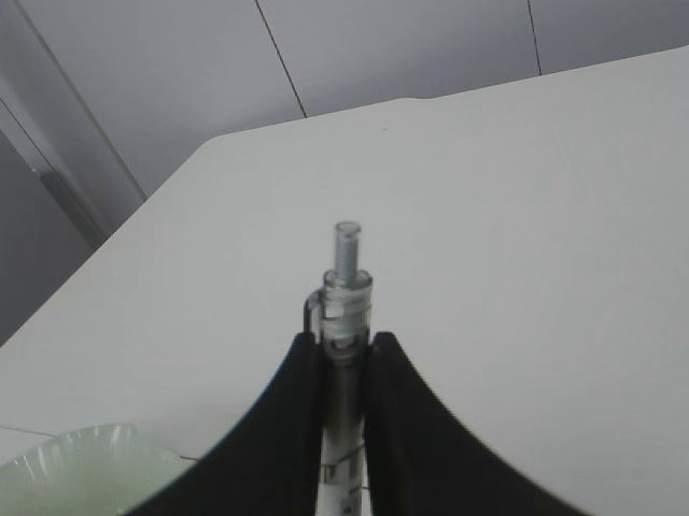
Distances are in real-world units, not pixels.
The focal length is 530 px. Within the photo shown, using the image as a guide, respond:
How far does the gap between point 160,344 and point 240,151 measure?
0.446 metres

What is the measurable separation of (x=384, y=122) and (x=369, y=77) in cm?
15.1

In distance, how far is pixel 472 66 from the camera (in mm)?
822

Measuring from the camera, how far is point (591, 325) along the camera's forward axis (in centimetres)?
37.1

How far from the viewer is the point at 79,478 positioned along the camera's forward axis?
1.244 ft

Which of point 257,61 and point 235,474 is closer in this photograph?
point 235,474

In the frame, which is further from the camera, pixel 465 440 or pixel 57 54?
pixel 57 54

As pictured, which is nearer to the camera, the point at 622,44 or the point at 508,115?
the point at 508,115

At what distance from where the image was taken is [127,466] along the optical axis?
0.369m

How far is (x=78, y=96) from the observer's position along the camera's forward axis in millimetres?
1089

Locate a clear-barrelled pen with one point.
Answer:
(346, 312)

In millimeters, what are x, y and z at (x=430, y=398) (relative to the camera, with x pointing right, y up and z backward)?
(14, -27, -89)

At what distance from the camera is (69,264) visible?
1237 mm

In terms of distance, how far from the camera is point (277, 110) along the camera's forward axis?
977mm

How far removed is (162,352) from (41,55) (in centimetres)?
84.0

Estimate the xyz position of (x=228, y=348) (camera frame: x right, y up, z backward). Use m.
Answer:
(-0.109, -0.103, -0.489)

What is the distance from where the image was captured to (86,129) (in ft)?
3.821

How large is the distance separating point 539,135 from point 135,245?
54.9 centimetres
